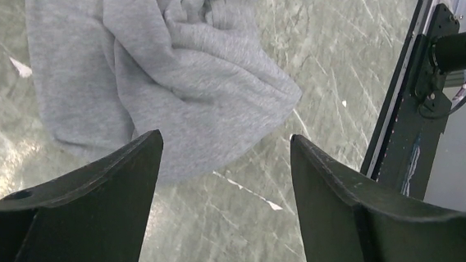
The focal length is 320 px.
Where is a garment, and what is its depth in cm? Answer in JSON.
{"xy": [144, 44], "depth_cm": 26.5}
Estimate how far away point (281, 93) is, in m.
0.33
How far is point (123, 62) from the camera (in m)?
0.27
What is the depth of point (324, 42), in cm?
44.8
